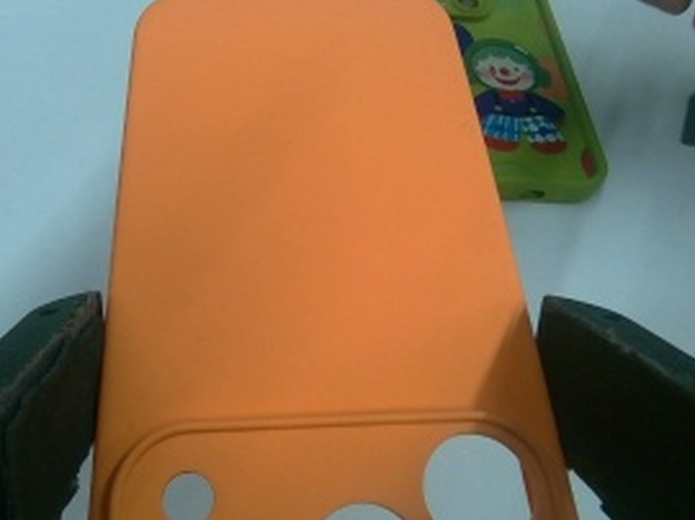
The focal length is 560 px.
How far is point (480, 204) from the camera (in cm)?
9.6
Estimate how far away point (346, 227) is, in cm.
9.4
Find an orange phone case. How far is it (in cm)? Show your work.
Position in the image: (320, 343)
Endpoints: (109, 292), (521, 292)
Apparent span = 521 − 109 = 412 px
Actual span ≈ 6.6 cm
Distance = focal length × actual span / apparent span = 560 × 6.6 / 412 = 9.0 cm
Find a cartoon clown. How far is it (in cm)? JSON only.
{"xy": [518, 114], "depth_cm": 27.0}
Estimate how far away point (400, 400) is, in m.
0.081
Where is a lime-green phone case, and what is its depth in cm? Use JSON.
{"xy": [544, 148], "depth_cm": 26.2}
